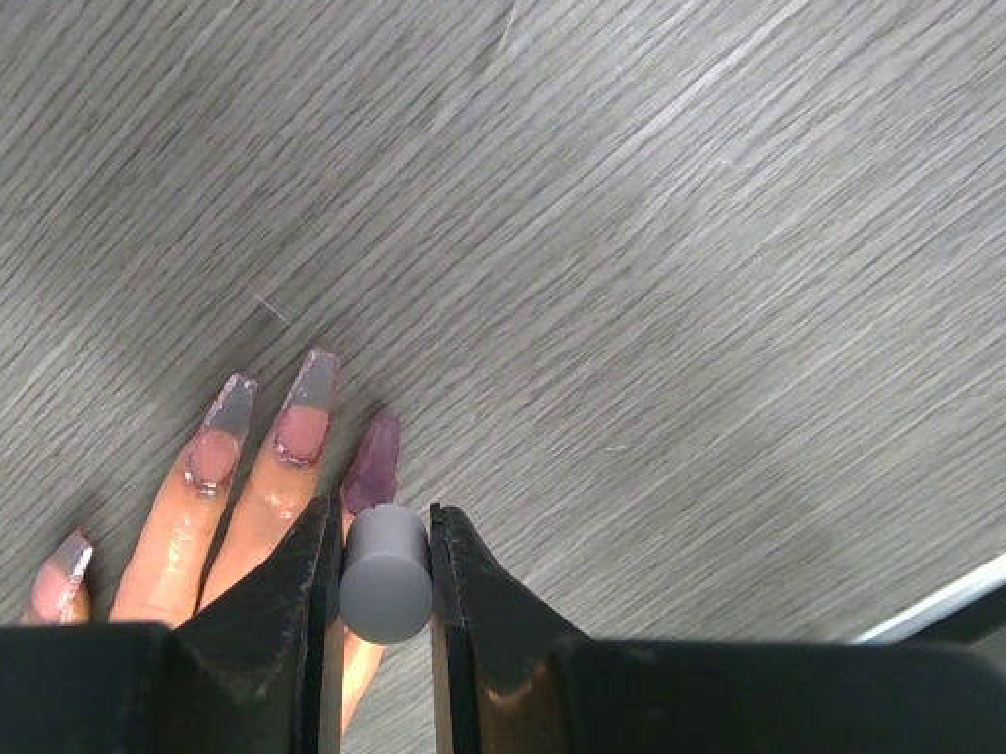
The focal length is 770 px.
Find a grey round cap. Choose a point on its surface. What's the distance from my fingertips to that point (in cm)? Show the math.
Where the fingertips would meet: pixel (393, 522), depth ≈ 14.9 cm
Grey round cap: pixel (386, 586), depth ≈ 12.3 cm
Ahead = object depth − fingertip depth = 12.3 − 14.9 = -2.6 cm
Right of the fingertips ≈ -0.1 cm
Down from the fingertips ≈ 0.7 cm
Straight-line distance = √(ahead² + right² + down²) = √((-2.6)² + (-0.1)² + 0.7²) = 2.7 cm
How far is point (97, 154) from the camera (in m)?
0.146
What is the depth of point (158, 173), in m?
0.148
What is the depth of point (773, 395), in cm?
17.6
